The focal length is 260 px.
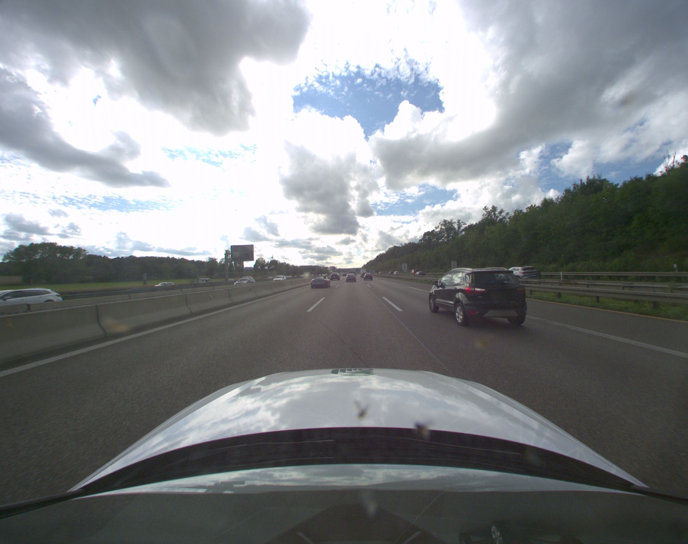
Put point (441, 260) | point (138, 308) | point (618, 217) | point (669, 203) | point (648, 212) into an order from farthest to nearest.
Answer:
point (441, 260) > point (618, 217) > point (648, 212) > point (669, 203) > point (138, 308)

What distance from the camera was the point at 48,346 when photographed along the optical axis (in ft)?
17.7

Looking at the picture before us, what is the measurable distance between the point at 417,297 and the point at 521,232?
3527cm

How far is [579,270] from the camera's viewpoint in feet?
89.0

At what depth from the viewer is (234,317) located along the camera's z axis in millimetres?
9397

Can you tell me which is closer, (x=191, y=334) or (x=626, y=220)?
(x=191, y=334)

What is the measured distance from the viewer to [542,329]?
619cm

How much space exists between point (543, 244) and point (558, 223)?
9504 millimetres

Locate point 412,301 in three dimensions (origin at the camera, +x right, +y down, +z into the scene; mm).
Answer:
(3377, 1596, 13672)

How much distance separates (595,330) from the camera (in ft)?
21.3

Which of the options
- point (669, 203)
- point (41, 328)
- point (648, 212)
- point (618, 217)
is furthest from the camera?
point (618, 217)

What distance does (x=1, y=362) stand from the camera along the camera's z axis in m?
4.65

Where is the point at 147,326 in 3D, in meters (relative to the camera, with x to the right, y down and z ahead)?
(-6.15, 1.68, 7.88)

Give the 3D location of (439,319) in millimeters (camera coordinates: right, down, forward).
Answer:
(2883, 1533, 8144)

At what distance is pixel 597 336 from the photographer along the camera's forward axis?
5791 mm

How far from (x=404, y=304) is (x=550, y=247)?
32.9 m

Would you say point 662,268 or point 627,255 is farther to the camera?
point 627,255

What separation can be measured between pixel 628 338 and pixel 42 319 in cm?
1262

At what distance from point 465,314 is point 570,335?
2.23m

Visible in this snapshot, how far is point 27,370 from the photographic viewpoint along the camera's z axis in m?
4.26

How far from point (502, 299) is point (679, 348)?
3006 mm

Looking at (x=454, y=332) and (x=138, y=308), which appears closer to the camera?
(x=454, y=332)

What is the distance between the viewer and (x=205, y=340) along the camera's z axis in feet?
19.6
